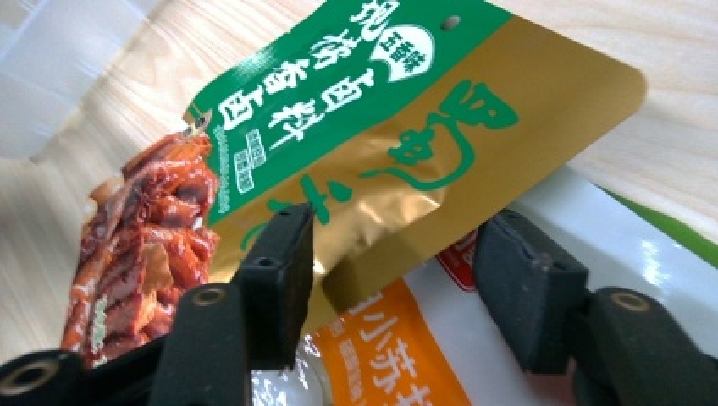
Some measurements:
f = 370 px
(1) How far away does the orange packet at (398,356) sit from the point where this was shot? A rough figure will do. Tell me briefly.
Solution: Estimated at 10 cm.
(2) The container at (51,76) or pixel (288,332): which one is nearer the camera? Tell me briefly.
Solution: Pixel (288,332) is the nearer one.
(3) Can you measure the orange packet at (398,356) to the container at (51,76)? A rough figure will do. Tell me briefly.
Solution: approx 27 cm
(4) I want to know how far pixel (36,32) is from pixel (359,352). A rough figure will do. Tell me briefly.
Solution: It comes to 25 cm.
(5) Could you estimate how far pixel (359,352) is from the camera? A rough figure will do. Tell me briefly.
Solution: Pixel (359,352) sits about 11 cm away.
